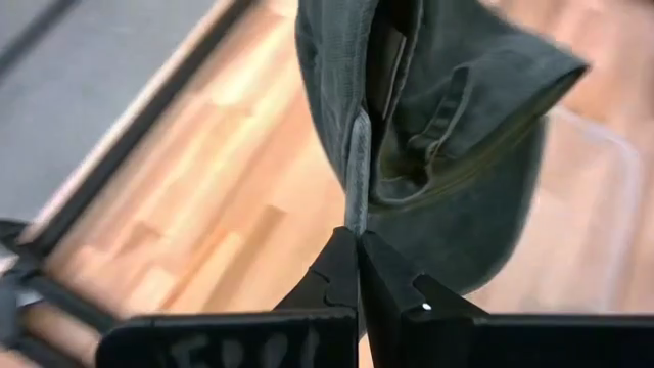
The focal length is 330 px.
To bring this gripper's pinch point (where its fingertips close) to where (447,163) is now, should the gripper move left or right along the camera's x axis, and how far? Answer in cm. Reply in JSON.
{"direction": "right", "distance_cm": 4.6}

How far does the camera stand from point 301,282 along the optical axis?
0.069m

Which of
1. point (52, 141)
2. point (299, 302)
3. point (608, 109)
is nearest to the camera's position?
point (299, 302)

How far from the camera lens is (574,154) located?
0.488 meters

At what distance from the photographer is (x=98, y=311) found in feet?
1.252

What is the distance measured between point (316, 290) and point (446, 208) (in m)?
0.121

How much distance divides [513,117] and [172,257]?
396 millimetres

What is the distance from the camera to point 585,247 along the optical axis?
0.453 metres

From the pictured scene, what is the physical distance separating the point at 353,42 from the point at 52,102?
1.613 m

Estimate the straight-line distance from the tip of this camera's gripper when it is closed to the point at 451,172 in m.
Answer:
0.074

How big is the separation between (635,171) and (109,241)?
0.738 meters

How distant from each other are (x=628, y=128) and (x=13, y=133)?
179.5 cm

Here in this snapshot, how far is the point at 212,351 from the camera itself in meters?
0.036

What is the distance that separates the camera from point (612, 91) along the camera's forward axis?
0.521m

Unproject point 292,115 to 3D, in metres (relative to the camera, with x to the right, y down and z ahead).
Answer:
(-0.052, -0.102, 0.467)

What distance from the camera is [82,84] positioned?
1298 mm

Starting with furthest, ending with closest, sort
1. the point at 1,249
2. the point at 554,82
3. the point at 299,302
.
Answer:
1. the point at 1,249
2. the point at 554,82
3. the point at 299,302

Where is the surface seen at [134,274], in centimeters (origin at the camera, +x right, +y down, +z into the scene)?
(-23.7, 10.6, 39.9)

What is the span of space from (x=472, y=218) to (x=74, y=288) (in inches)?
17.63

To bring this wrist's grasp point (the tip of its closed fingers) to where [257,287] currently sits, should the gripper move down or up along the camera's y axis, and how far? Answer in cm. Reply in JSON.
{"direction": "down", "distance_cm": 10.4}

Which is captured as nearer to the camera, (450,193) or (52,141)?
(450,193)

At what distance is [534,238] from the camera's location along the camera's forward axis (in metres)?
0.450

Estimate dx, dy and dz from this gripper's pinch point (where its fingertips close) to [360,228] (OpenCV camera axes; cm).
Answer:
(-0.1, -0.6, -0.7)

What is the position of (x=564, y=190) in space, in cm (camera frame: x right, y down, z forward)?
(33.8, 0.5, 47.2)

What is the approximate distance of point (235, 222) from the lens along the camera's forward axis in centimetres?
42.4

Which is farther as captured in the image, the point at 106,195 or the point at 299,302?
the point at 106,195

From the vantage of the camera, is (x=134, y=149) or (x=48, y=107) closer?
(x=134, y=149)
